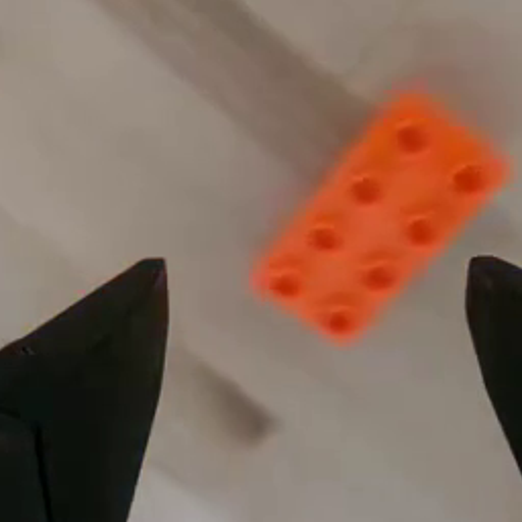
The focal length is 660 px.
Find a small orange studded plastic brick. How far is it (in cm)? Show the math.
Pixel: (382, 241)
Opposite edges: (298, 318), (461, 122)
Size in the image = √((461 − 298)² + (318 − 122)²) = 255 px
Actual size ≈ 6.4 cm
Depth = focal length × actual size / size in the image = 660 × 6.4 / 255 = 16.6 cm
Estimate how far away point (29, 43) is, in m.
0.19
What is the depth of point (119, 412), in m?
0.08
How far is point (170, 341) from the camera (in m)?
0.21
